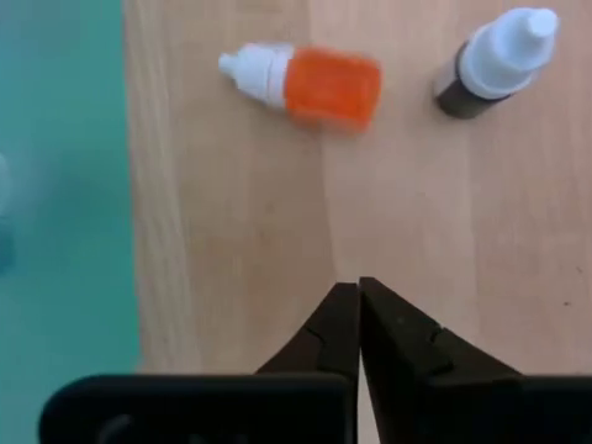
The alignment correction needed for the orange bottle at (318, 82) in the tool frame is 1.1cm to the left and 5.4cm up.
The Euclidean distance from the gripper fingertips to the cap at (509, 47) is 6.9cm.
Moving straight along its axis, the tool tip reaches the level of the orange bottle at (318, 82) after 2.7cm.
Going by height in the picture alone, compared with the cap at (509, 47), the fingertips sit lower.
